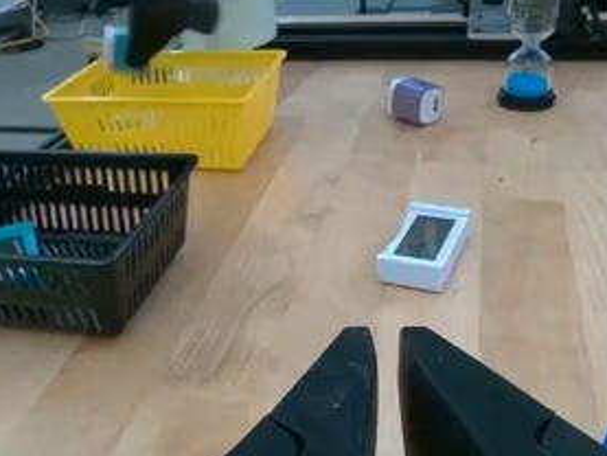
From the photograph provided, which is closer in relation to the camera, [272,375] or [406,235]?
[272,375]

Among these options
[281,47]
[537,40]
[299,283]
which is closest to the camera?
[299,283]

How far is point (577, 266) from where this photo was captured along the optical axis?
0.369 meters

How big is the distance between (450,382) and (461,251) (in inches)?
12.29

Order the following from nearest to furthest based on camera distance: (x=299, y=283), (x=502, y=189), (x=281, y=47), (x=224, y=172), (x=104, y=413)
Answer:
(x=104, y=413) < (x=299, y=283) < (x=502, y=189) < (x=224, y=172) < (x=281, y=47)

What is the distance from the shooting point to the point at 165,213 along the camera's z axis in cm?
36.8

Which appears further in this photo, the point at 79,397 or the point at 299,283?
the point at 299,283

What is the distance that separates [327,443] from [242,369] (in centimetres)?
25.8

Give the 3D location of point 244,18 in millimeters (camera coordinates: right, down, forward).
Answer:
(-52, -184, 625)

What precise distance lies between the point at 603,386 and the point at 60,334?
253 mm

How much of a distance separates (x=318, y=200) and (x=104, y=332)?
0.551 feet

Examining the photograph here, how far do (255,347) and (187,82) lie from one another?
30.9 centimetres

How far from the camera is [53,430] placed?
29.5 cm

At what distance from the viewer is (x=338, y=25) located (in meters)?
0.755

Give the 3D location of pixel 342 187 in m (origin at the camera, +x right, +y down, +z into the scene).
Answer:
(0.026, -0.027, 0.468)

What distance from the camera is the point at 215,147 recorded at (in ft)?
1.608

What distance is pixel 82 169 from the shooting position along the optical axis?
415 millimetres

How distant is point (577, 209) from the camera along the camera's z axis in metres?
0.419

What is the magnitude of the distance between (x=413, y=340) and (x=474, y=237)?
312mm

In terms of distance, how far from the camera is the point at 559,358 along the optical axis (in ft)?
1.016

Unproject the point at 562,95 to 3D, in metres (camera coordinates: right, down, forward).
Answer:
(0.213, -0.109, 0.579)

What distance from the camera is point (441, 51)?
0.683 metres
